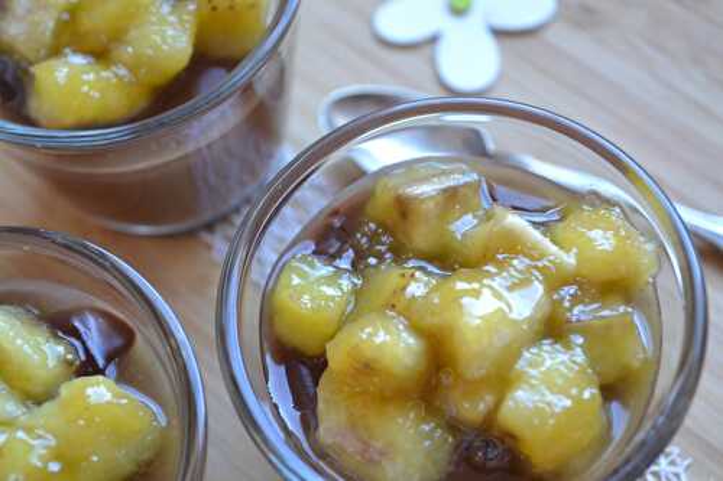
To grasp the glass rim at (428,110), the gripper must open about 7.9 cm.
Width-wise, the caramelized banana slice at (553,405) comes in at 2.0 cm.
The distance between the lens and the caramelized banana slice at (553,405) is 22.8 cm.
In camera coordinates, the glass rim at (428,110) has a depth of 26.3 cm.
